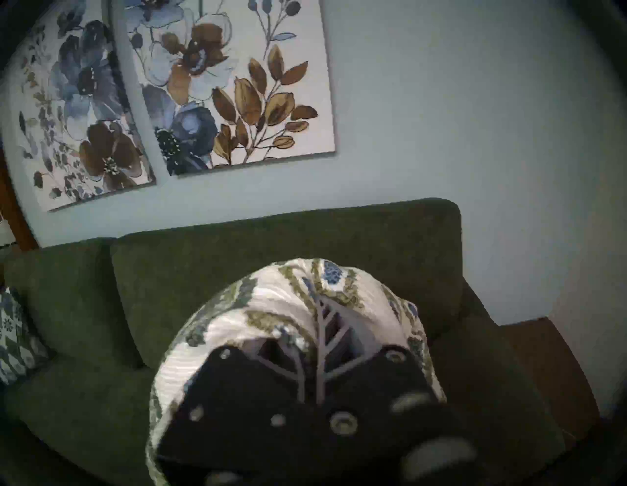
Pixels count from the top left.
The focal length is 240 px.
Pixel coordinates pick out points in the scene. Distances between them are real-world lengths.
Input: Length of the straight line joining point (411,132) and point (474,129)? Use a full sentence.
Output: The 3D distance between point (411,132) and point (474,129) comes to 8.9 in.
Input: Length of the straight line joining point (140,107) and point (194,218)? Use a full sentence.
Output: The 3D distance between point (140,107) and point (194,218) comes to 17.9 in.
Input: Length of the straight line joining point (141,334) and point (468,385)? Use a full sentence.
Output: The 3D distance between point (141,334) and point (468,385) comes to 34.1 in.
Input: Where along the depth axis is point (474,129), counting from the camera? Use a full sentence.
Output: Point (474,129) appears at a camera distance of 28.4 in.
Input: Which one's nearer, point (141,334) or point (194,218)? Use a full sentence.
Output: From the camera's viewpoint, the closer of point (141,334) and point (194,218) is point (141,334).
